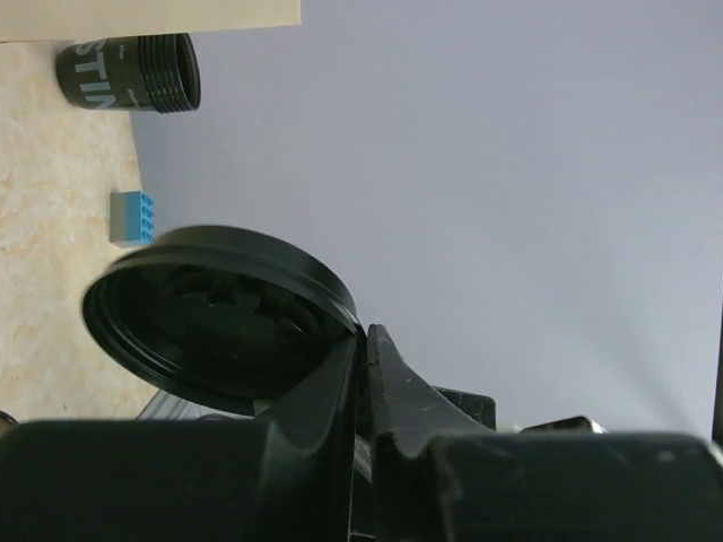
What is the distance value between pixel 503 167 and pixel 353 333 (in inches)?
27.90

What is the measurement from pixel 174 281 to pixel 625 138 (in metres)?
0.815

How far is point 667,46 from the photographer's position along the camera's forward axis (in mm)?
745

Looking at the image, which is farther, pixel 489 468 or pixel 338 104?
pixel 338 104

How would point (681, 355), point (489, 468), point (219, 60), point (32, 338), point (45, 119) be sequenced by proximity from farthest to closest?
point (681, 355)
point (219, 60)
point (45, 119)
point (32, 338)
point (489, 468)

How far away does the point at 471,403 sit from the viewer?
0.808 ft

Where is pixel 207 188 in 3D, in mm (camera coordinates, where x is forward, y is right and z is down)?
(768, -243, -131)

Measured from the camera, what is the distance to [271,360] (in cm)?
17.7

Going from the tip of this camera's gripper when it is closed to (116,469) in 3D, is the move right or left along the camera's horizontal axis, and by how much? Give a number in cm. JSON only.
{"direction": "left", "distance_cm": 1.6}

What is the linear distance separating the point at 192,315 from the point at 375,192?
0.636 meters

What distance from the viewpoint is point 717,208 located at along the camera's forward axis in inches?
31.83

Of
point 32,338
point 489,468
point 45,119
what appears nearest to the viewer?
point 489,468

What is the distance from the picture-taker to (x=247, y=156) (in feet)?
2.493

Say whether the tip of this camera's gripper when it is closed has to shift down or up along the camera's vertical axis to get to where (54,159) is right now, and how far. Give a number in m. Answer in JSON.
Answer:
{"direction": "up", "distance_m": 0.132}

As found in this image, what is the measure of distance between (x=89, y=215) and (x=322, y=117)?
0.362 metres

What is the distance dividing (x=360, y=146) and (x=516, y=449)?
0.760m

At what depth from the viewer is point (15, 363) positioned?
0.408m

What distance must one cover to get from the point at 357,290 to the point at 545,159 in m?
0.369

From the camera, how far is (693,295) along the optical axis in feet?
2.769

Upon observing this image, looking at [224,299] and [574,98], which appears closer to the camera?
[224,299]

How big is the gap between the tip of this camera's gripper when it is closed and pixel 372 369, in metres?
0.044

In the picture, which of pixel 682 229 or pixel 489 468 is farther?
pixel 682 229

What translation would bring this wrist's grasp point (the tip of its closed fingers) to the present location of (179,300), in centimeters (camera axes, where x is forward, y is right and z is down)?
(1.3, -6.1, -0.9)

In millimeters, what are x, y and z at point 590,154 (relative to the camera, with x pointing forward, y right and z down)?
(779, 367, -188)

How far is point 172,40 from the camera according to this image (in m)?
0.497

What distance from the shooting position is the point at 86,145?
56.0cm

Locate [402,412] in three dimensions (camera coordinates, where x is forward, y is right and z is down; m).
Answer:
(0.080, 0.007, 0.023)
